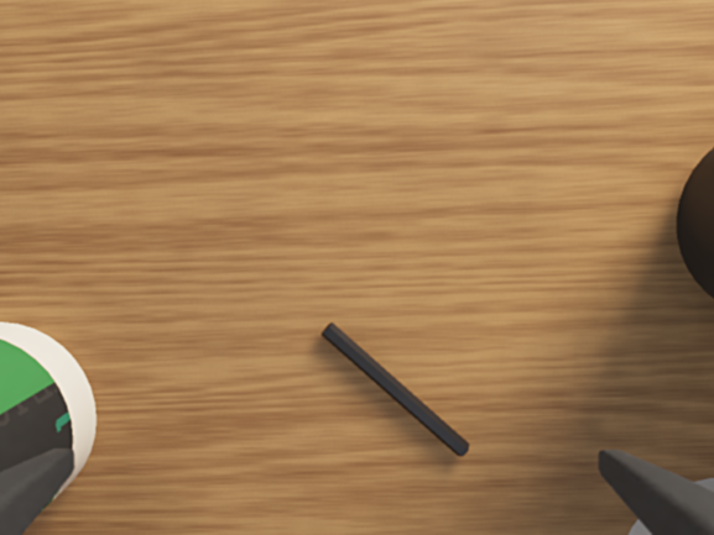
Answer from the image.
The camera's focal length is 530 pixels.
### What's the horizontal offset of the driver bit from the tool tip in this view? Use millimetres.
20 millimeters to the right, approximately.

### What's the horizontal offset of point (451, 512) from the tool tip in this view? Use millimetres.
39 millimeters to the right, approximately.

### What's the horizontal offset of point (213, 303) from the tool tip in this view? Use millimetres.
40 millimeters to the left, approximately.

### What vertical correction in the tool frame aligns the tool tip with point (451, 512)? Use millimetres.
51 millimeters down in the tool frame.

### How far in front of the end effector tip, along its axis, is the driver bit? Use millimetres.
That'd be 61 millimeters.

